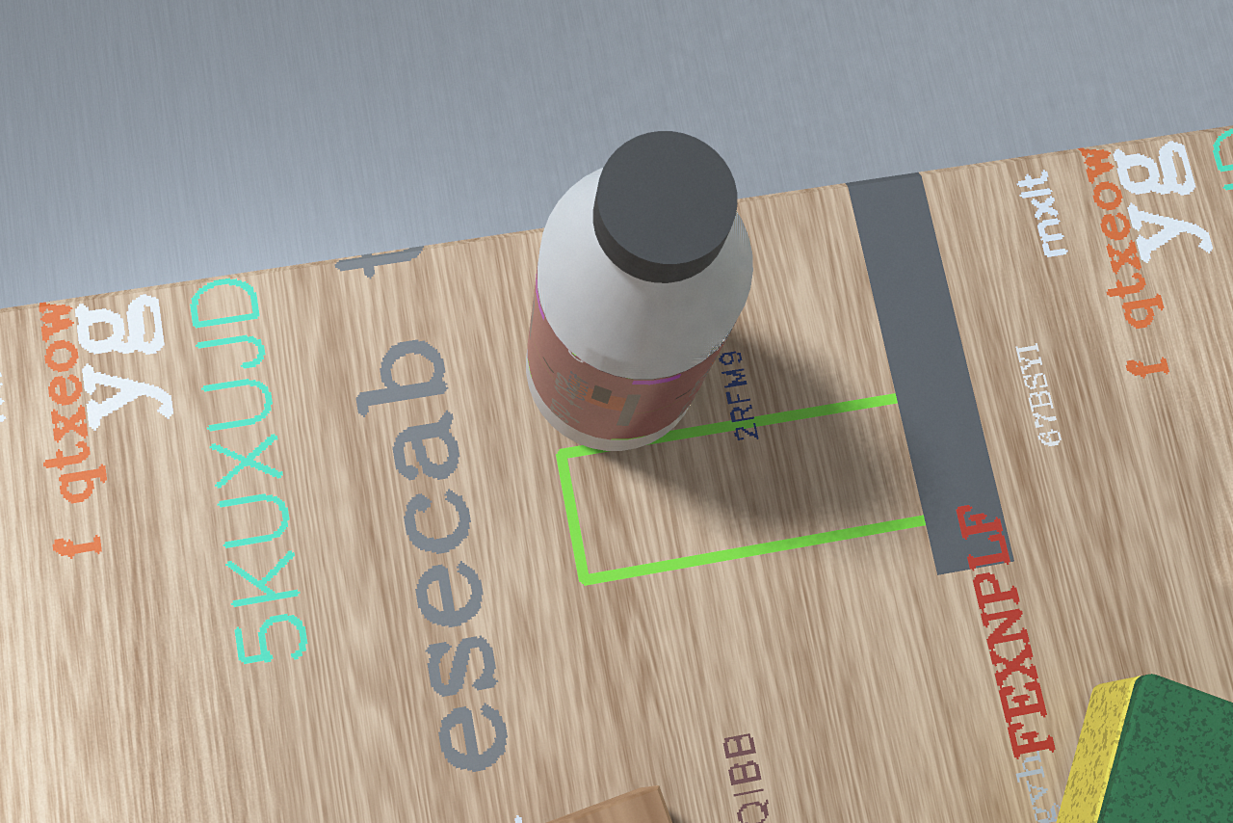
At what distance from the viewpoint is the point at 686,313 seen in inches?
14.72

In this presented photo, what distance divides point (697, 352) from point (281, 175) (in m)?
1.09

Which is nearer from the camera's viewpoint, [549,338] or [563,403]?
[549,338]

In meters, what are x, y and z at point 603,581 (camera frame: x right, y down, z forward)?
(-0.004, 0.048, 0.469)

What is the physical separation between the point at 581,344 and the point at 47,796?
195 millimetres

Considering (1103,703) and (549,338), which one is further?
(1103,703)

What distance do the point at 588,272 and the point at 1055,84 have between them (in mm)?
1234

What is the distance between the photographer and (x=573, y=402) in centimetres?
43.8

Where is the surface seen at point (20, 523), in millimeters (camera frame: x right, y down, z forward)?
(-165, 31, 459)

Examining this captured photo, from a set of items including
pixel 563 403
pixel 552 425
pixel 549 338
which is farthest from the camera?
pixel 552 425

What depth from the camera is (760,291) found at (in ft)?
1.62

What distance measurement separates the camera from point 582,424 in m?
0.46

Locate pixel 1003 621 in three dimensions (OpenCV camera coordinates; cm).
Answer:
(11.1, 6.0, 47.7)

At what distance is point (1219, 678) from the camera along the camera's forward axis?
0.48m

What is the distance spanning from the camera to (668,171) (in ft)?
1.15

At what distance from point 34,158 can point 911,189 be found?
3.555 ft

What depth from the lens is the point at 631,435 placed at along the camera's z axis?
459 millimetres

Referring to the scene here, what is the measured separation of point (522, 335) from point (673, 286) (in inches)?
4.96

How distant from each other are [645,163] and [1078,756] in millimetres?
224

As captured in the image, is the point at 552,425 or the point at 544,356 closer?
the point at 544,356

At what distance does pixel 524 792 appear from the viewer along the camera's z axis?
1.489 feet

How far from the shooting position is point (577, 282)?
1.233 ft

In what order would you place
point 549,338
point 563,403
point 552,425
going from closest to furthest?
point 549,338
point 563,403
point 552,425
